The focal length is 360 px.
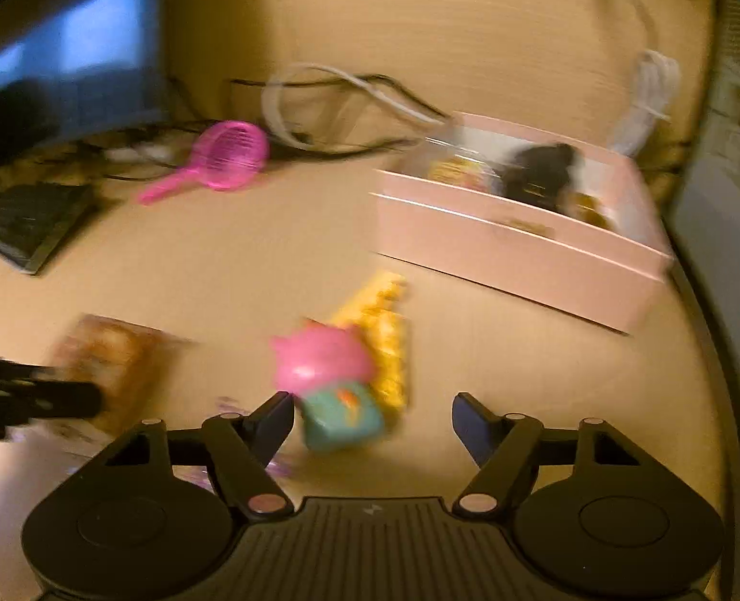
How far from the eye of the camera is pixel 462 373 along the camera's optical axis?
207 mm

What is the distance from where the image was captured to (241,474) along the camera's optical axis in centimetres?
6.4

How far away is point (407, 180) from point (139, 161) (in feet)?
1.48

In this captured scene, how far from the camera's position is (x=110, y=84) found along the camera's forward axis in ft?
0.98

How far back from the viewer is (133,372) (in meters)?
0.19

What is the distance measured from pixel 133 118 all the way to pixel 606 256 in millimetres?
494

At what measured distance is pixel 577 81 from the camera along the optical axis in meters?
0.29

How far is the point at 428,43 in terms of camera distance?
32.2 cm

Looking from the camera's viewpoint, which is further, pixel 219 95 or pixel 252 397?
pixel 219 95

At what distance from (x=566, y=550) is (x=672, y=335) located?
29.1 cm

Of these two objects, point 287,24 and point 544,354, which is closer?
point 544,354

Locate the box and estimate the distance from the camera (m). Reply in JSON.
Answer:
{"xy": [517, 244], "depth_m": 0.223}

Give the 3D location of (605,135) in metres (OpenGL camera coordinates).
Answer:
(0.264, 0.191, -0.315)

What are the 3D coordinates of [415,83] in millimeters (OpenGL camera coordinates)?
(51, 250, -360)

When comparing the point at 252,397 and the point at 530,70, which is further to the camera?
the point at 530,70

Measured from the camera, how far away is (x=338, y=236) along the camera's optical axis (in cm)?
29.5

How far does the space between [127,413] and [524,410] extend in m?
0.24

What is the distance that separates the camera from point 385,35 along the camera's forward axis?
0.33 metres
